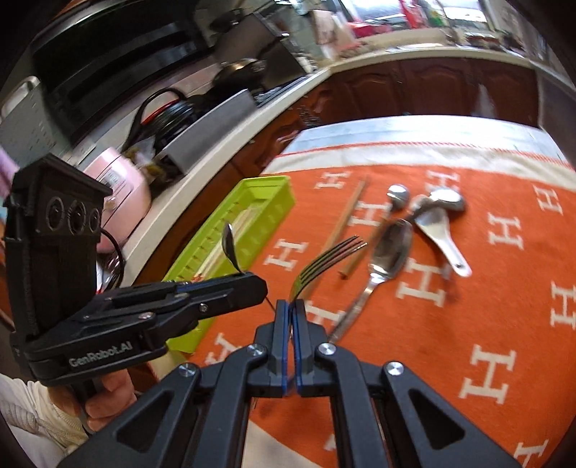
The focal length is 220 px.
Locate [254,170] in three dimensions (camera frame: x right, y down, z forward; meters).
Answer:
(-0.097, -0.220, 0.587)

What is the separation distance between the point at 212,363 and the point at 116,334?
0.200 metres

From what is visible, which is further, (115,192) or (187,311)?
(115,192)

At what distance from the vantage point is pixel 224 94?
724 mm

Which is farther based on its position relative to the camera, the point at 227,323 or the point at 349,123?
the point at 349,123

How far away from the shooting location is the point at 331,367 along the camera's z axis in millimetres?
72

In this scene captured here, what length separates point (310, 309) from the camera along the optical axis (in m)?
0.218

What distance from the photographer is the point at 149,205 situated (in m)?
0.475

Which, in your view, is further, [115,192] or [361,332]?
[115,192]

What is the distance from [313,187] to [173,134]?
1.594 feet

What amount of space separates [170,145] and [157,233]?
0.210 meters

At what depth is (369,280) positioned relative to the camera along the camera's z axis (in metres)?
0.202

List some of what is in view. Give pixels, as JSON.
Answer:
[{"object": "fork", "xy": [324, 263]}]

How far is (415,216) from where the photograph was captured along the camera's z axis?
8.03 inches

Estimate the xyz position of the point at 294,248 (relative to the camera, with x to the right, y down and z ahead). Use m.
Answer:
(0.008, 0.000, 0.284)

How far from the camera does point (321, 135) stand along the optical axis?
1.594 ft

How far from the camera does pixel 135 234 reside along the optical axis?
406 mm

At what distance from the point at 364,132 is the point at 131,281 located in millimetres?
561
